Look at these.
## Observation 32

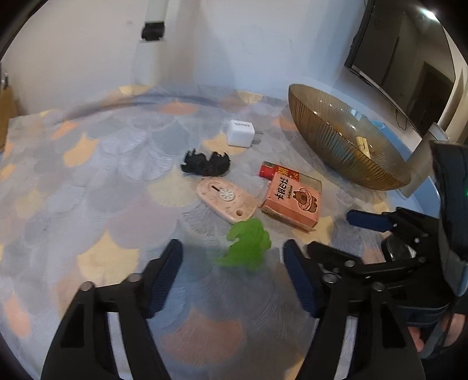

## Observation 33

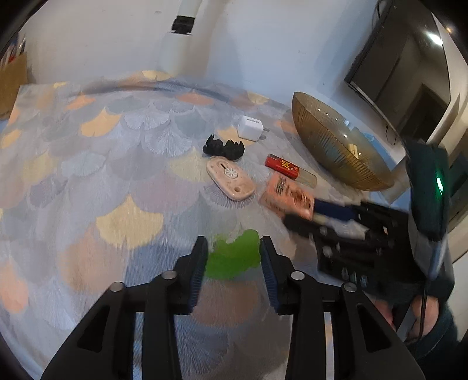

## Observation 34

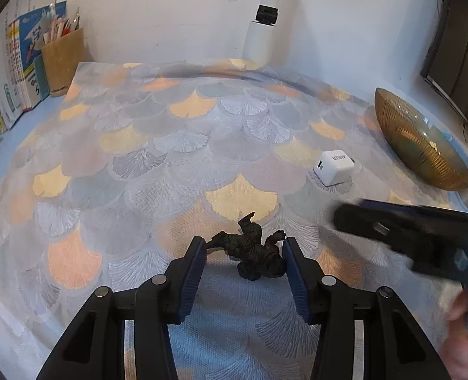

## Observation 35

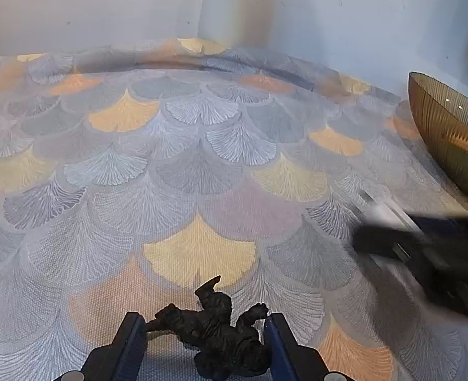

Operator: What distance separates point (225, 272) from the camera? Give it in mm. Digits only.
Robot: 145
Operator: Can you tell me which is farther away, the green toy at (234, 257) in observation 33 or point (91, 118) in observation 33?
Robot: point (91, 118) in observation 33
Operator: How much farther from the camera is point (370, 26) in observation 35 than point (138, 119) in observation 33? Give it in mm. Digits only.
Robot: 190
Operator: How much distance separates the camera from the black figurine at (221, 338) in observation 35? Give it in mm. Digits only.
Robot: 104
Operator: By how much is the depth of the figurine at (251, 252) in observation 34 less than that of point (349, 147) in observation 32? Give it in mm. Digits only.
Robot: 51
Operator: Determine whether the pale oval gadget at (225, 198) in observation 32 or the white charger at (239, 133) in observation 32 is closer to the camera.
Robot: pale oval gadget
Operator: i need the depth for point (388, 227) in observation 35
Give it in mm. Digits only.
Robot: 143
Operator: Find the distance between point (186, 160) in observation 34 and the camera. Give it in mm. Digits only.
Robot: 173
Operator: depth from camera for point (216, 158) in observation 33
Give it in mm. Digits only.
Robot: 190
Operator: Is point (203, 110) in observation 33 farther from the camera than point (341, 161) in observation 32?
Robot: yes
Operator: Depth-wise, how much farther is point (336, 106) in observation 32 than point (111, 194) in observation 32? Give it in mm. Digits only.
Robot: 140
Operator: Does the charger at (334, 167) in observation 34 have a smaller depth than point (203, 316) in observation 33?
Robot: no
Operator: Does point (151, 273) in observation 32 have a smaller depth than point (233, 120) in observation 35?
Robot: yes
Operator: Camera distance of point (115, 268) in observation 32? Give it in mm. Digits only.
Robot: 104
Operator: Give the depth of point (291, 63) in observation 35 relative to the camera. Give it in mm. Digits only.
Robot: 315
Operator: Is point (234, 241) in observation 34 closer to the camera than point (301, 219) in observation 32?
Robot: yes
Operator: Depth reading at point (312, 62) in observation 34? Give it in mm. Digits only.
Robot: 326
